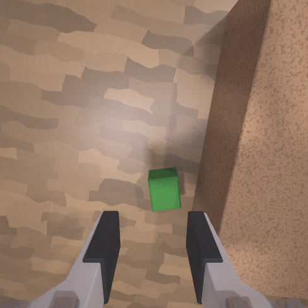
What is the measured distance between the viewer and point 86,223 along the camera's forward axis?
0.23 m

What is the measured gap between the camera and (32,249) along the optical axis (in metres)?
0.24

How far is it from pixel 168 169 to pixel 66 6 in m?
0.17

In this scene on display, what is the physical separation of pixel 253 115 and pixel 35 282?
307mm

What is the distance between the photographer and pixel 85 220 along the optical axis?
22.7 centimetres

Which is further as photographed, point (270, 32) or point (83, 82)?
point (83, 82)

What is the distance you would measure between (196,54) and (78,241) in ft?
0.78

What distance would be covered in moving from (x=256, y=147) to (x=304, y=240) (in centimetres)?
7.6

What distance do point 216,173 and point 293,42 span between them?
9.2 cm

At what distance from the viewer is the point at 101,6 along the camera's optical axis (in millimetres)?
175

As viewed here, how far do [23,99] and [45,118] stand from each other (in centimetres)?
2.6

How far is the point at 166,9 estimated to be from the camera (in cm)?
17.5

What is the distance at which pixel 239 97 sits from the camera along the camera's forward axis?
0.411 feet

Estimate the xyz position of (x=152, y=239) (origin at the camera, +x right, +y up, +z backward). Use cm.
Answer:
(-0.1, -10.0, -23.1)

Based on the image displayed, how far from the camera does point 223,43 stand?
0.17 m

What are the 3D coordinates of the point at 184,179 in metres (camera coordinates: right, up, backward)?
(0.032, -0.028, -0.213)

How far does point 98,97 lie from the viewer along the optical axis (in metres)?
0.19

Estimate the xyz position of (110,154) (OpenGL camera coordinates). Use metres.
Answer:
(-0.045, 0.000, -0.207)

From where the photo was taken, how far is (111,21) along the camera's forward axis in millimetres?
178
